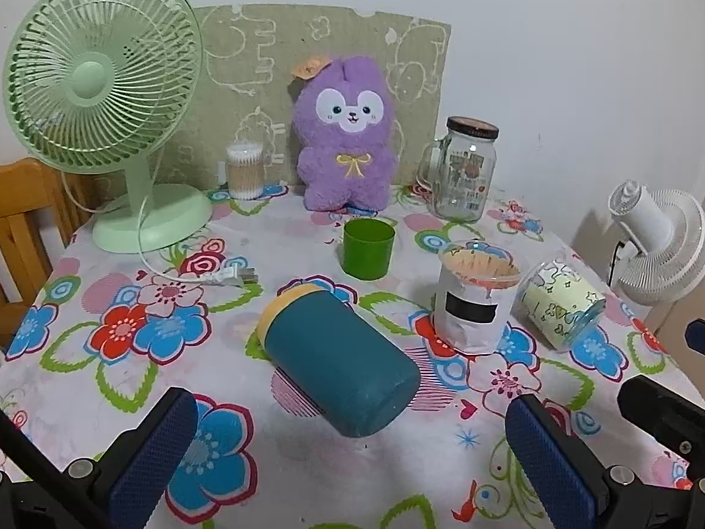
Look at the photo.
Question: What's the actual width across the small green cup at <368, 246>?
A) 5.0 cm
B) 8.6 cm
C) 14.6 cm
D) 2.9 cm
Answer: A) 5.0 cm

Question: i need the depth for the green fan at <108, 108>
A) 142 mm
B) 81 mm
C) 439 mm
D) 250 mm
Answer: D) 250 mm

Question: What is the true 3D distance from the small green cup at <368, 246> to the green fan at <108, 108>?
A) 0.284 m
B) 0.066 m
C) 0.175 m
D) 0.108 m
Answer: A) 0.284 m

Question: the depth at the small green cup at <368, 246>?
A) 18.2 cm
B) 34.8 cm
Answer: B) 34.8 cm

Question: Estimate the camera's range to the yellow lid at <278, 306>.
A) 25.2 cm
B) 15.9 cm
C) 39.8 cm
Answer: A) 25.2 cm

